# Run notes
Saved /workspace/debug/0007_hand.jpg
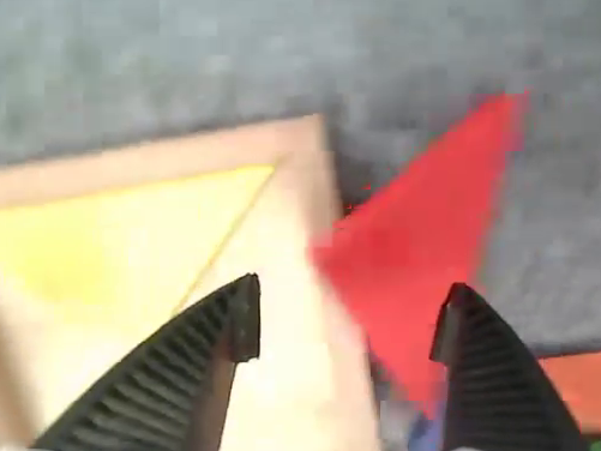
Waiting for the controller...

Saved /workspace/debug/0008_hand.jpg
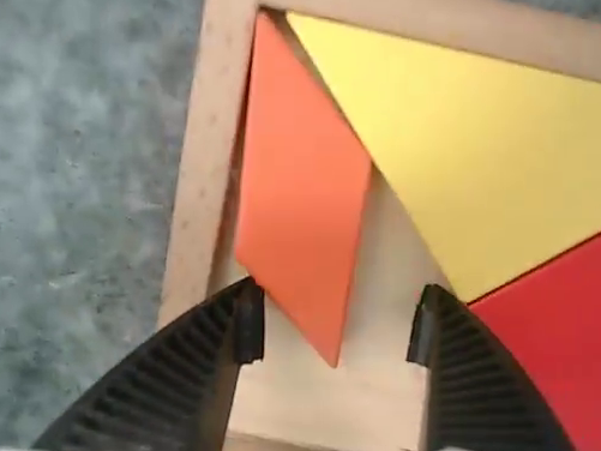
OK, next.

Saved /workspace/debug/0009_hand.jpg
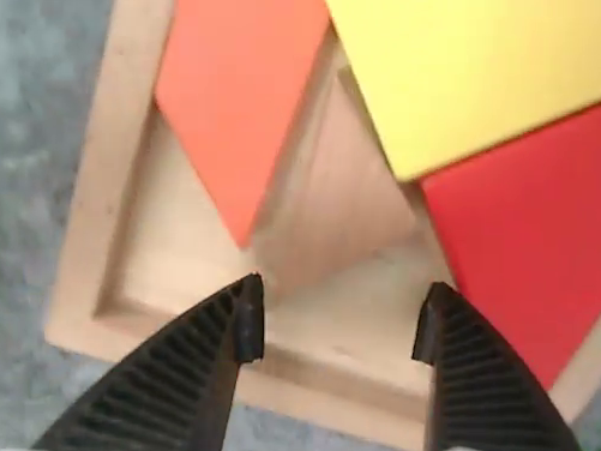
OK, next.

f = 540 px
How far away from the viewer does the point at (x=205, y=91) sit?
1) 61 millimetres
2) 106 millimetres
2

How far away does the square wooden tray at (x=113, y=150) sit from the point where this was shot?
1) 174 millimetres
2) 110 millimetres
2

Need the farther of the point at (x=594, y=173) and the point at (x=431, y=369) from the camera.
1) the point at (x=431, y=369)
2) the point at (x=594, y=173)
1

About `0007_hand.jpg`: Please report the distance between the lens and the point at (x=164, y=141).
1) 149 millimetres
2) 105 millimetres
1

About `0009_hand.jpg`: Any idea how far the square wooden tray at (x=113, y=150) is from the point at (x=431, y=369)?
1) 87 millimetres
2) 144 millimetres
1

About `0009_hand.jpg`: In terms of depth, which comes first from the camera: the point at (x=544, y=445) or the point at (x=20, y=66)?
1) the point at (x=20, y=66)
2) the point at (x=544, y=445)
2

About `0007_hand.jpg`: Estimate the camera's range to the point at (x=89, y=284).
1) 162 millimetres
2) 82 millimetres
1

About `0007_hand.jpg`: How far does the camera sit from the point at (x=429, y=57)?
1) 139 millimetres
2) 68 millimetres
1

